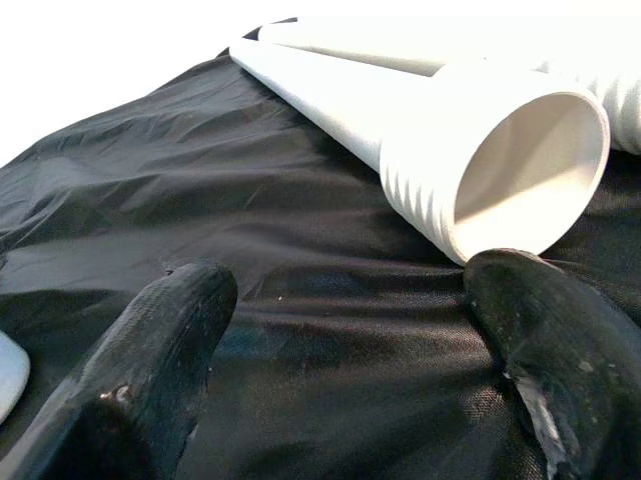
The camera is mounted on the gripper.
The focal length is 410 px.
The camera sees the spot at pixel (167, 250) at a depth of one hundred eighty-three millimetres.
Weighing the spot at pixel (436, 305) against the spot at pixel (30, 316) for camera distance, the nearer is the spot at pixel (436, 305).
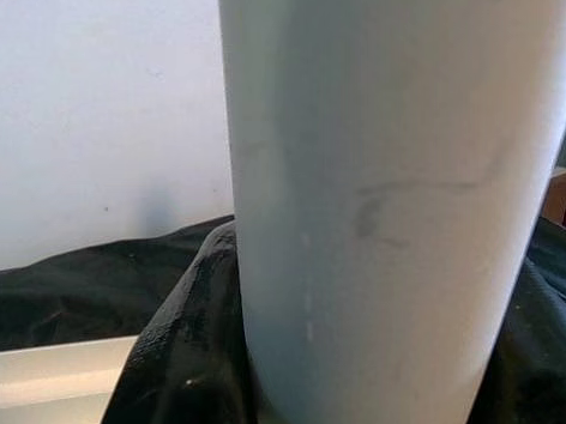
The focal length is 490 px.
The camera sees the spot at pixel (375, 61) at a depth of forty-nine millimetres.
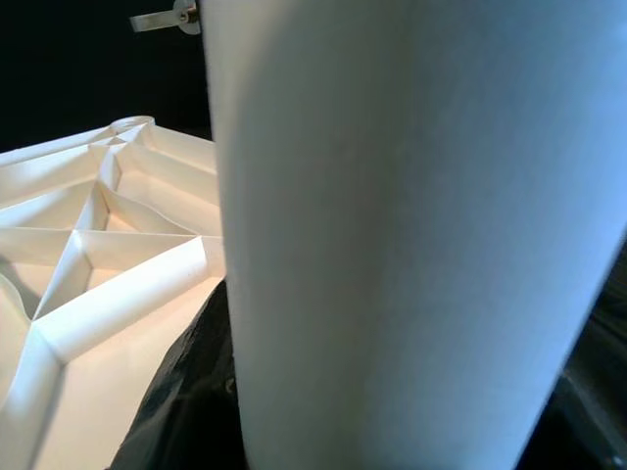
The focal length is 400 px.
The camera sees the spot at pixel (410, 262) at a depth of fifty millimetres.
